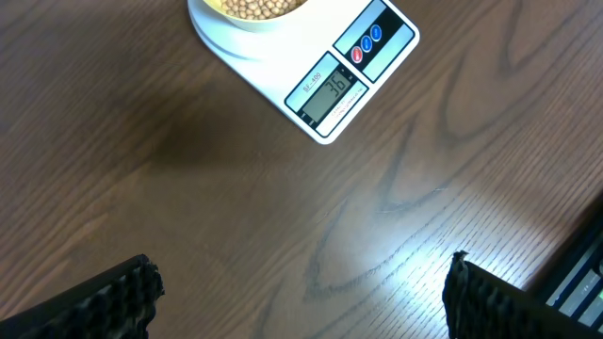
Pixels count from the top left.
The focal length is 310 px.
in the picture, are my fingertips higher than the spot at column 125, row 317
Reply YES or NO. YES
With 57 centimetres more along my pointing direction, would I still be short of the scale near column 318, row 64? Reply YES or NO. NO
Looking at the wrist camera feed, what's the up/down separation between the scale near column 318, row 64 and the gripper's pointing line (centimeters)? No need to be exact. 3 up
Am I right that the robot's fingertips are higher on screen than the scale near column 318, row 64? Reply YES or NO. NO
